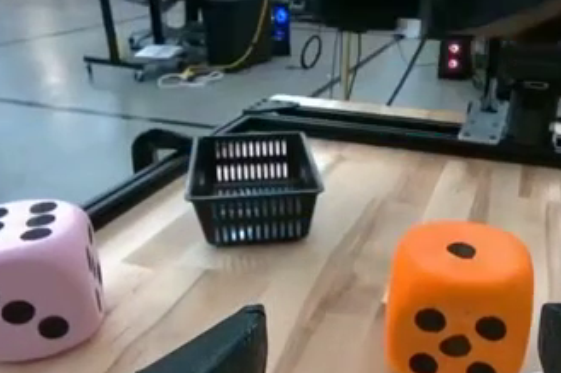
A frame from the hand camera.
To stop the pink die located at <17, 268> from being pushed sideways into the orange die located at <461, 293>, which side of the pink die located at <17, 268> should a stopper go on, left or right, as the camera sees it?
right
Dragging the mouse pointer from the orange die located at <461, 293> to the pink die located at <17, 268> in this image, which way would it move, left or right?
left
